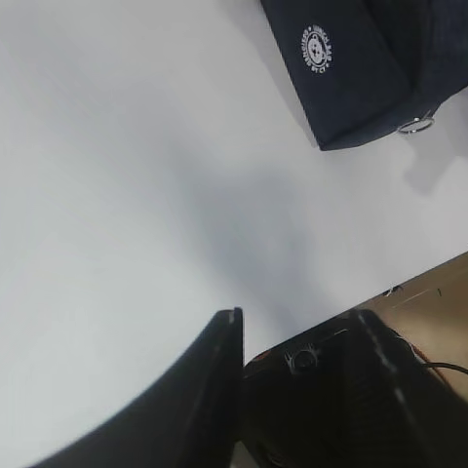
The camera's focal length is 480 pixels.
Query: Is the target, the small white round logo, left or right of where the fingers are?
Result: right
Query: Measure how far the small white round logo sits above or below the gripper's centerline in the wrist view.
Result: 6.5 cm up
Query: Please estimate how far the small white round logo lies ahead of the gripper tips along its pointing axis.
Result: 30.2 cm
